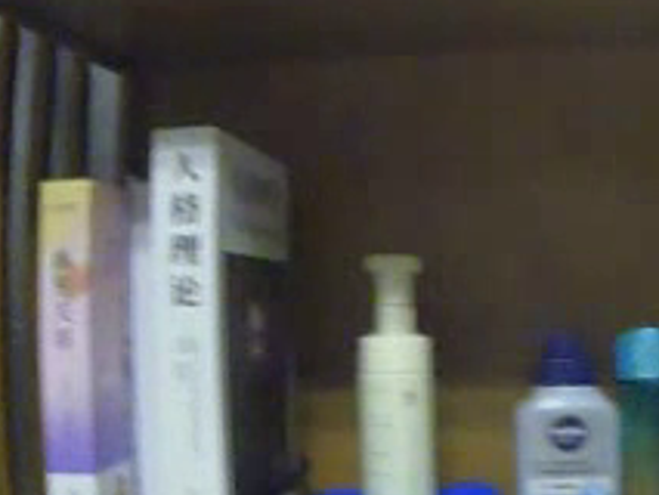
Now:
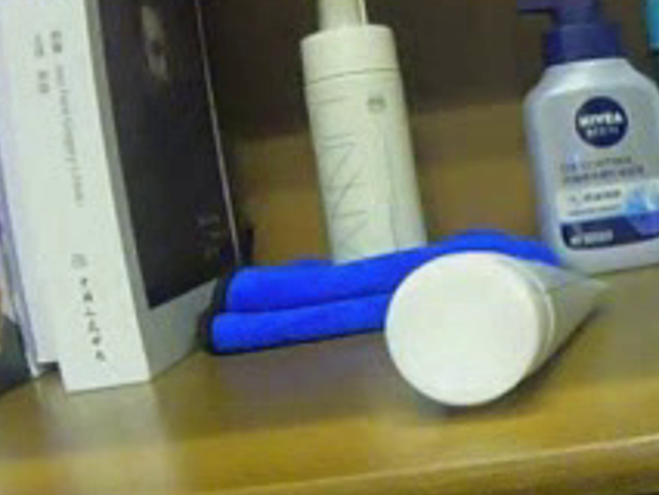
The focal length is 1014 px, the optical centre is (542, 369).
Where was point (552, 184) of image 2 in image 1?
[527, 473]
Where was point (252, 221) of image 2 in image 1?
[309, 455]
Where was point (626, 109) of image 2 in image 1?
[589, 426]
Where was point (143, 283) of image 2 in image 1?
out of view
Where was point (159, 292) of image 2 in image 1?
out of view
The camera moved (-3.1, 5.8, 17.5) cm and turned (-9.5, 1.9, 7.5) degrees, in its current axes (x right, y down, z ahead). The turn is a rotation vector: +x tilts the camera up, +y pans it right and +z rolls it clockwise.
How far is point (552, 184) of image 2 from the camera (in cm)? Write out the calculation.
In image 1: (527, 473)
Lens distortion: too large to triangulate
Estimated depth ≈ 42.6 cm
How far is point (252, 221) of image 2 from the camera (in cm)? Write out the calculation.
In image 1: (309, 455)
Lens distortion: too large to triangulate
Estimated depth ≈ 52.0 cm
